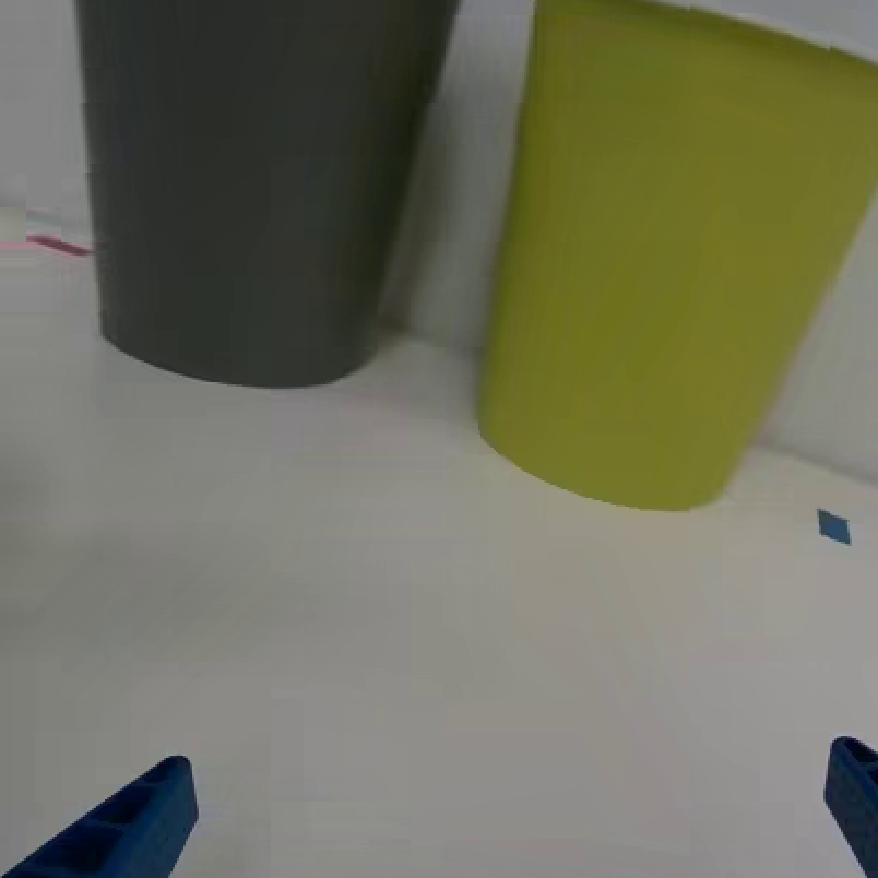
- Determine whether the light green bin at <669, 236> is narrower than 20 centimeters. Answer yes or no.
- Yes
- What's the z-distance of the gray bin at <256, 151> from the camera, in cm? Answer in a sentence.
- The range from the camera to the gray bin at <256, 151> is 41.0 centimeters.
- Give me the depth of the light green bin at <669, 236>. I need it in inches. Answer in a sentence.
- The light green bin at <669, 236> sits 15.3 inches from the camera.
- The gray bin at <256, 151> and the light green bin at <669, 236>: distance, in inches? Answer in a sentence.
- Between the gray bin at <256, 151> and the light green bin at <669, 236>, the distance is 7.9 inches.
